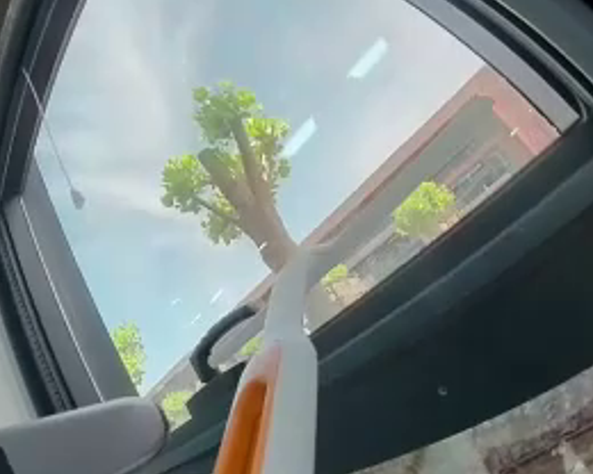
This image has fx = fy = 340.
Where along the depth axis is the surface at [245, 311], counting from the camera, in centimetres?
Estimated at 31.7 centimetres.
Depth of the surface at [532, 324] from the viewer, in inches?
Roughly 6.7 inches.
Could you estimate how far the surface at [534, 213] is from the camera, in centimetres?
The camera is 16.9 centimetres from the surface at [534, 213].
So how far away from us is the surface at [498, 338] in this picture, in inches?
The camera is 7.0 inches from the surface at [498, 338].
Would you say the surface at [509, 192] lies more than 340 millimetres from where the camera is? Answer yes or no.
No
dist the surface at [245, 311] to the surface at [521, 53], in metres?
It's about 0.288 metres.
